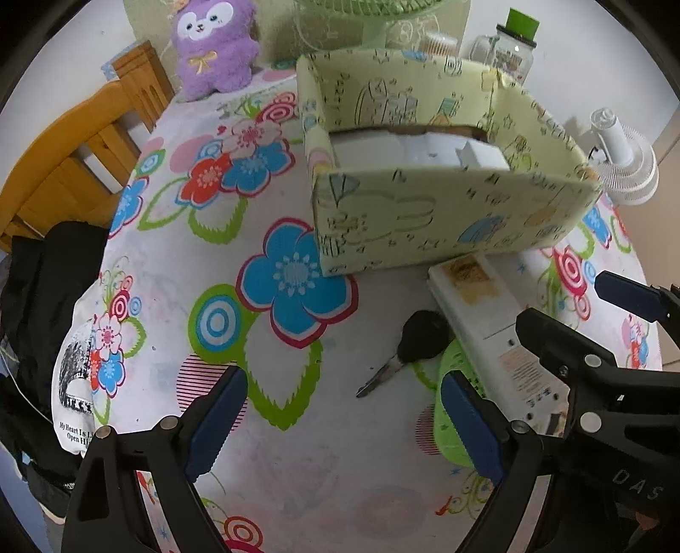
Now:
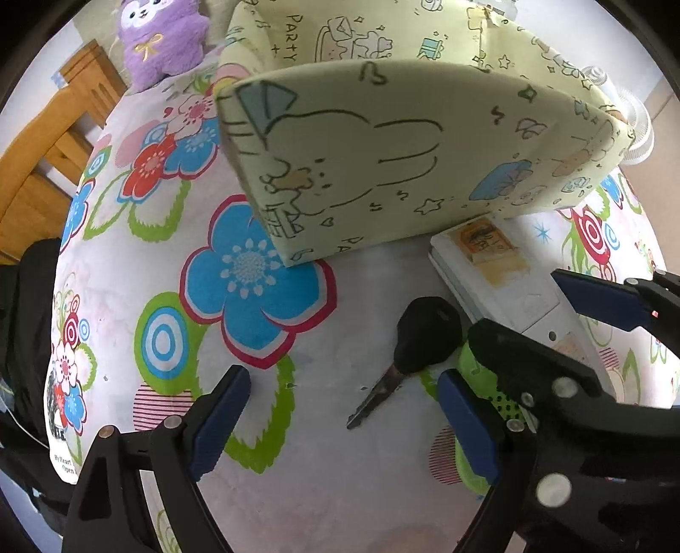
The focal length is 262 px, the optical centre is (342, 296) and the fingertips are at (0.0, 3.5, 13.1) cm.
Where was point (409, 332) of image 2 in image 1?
[410, 334]
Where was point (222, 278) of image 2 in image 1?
[274, 279]
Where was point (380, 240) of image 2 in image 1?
[393, 265]
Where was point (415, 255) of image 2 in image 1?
[417, 279]
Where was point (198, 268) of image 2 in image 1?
[254, 269]
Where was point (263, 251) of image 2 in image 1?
[306, 263]
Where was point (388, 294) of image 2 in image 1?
[395, 304]
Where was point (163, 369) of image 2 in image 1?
[214, 343]
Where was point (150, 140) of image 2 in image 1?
[205, 154]
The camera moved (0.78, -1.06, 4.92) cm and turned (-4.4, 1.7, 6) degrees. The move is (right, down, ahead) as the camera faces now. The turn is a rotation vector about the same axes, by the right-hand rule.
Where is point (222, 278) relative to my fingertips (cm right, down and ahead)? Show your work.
In image 1: (274, 279)
Lens distortion: too large to triangulate
Depth by eye ~ 12.7 cm
Right of the camera ~ -6.3 cm
Down from the camera ~ -1.0 cm
Offset = (right, down, depth) - fingertips = (-6.3, -1.0, 12.7) - (0.0, 3.5, 13.1) = (-6.3, -4.5, -0.4) cm
If I closed now, would that point be between the fingertips? no
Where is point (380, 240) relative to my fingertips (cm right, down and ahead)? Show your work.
In image 1: (393, 265)
Lens distortion: small
Corrected for the turn = (393, 265) rotated by (4.4, -1.7, -6) degrees = (381, 240)
Parallax in x = 381 - 380 = 1 px, too small to triangulate
Depth by eye ~ 11.9 cm
Right of the camera = (x - centre x) * depth / focal length = (380 - 342) * 11.9 / 262 = 1.7 cm
Down from the camera = (y - centre y) * depth / focal length = (240 - 296) * 11.9 / 262 = -2.5 cm
Offset = (right, down, depth) - fingertips = (1.7, -2.5, 11.9) - (0.0, 3.5, 13.1) = (1.7, -6.0, -1.2) cm
If I closed now, would that point be between the fingertips? no
